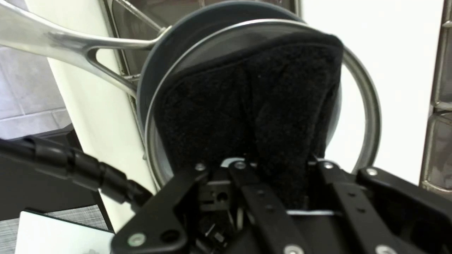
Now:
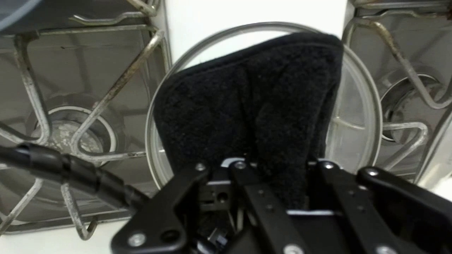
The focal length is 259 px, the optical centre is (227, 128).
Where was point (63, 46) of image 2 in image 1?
hidden
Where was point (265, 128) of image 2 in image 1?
moved
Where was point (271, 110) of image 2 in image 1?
moved
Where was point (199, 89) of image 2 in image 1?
moved
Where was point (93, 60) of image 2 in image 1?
hidden
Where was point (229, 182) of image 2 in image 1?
on the gripper
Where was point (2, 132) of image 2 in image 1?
hidden
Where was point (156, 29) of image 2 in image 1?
hidden
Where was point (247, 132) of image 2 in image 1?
moved
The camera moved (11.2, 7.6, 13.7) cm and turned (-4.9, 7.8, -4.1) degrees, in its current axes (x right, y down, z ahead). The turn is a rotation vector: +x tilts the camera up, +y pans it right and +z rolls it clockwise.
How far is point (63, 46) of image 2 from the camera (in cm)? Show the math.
Match in image 1: hidden, so can't triangulate
Depth by eye ≈ 23.7 cm
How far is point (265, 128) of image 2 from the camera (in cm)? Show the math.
Match in image 1: it moved, so can't triangulate
Depth by eye ≈ 15.6 cm
